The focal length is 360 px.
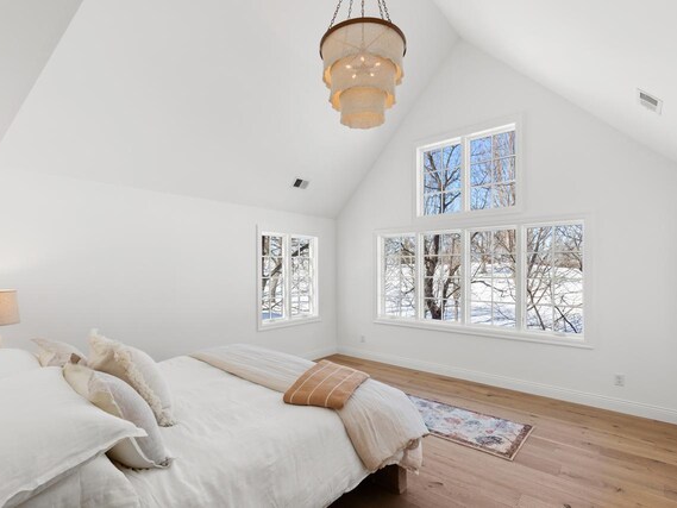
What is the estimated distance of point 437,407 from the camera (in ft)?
11.4

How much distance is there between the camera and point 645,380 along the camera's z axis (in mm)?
3290

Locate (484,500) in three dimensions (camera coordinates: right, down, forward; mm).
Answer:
(863, 1452, 2134)

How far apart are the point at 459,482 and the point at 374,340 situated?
9.83 ft

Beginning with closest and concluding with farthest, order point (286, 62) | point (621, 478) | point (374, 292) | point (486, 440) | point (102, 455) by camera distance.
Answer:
point (102, 455)
point (621, 478)
point (486, 440)
point (286, 62)
point (374, 292)

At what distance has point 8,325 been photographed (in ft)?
8.92

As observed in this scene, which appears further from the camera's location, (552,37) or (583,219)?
(583,219)

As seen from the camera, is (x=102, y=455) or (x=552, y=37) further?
(x=552, y=37)

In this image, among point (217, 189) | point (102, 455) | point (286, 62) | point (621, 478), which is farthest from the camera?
point (217, 189)

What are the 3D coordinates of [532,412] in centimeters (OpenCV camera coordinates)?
(182, 149, 339)

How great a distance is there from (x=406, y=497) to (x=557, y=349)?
2.50m

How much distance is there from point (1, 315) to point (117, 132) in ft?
5.40

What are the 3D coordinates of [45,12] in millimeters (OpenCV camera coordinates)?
(-1025, -846, 1287)

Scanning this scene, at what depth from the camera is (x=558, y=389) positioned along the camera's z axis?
372 centimetres

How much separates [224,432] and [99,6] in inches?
107

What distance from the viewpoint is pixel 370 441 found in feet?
6.17

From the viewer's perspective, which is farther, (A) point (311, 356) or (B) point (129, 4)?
(A) point (311, 356)

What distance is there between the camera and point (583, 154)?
364 cm

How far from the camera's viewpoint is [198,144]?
11.8 ft

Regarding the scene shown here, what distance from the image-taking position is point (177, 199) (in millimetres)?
4033

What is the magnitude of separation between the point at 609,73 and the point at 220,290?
4.18m

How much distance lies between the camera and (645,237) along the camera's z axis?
332cm

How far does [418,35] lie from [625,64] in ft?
7.50
